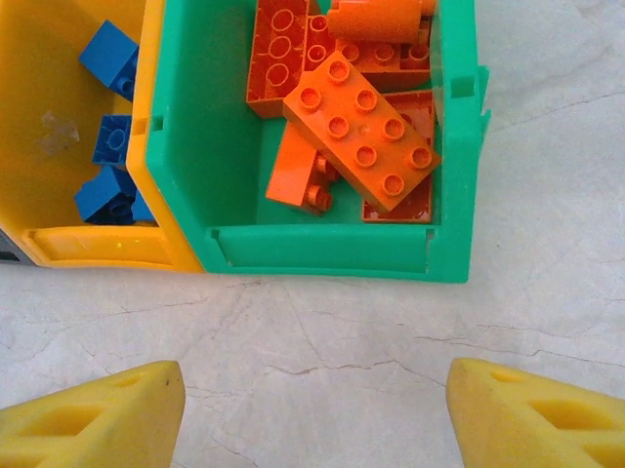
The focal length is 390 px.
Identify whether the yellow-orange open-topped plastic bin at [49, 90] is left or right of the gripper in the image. The yellow-orange open-topped plastic bin at [49, 90]? left.
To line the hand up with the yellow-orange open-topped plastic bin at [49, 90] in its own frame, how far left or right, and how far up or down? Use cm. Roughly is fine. Aligning the claw with the yellow-orange open-topped plastic bin at [49, 90] in the end effector's frame takes 16 centimetres to the left and 5 centimetres up.
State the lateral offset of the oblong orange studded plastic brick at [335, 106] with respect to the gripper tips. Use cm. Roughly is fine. Approximately 1 centimetre to the right.
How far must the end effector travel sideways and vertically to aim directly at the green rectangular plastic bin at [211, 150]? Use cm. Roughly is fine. The offset is 5 centimetres to the left and 3 centimetres up.
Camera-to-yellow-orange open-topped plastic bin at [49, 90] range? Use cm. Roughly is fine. I'd estimate 23 centimetres.
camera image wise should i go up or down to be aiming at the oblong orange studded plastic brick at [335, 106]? That's a move up.
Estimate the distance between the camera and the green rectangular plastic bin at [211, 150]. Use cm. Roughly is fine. Somewhere near 18 centimetres.
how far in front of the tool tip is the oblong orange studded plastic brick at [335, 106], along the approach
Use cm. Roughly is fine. About 10 centimetres along the axis.
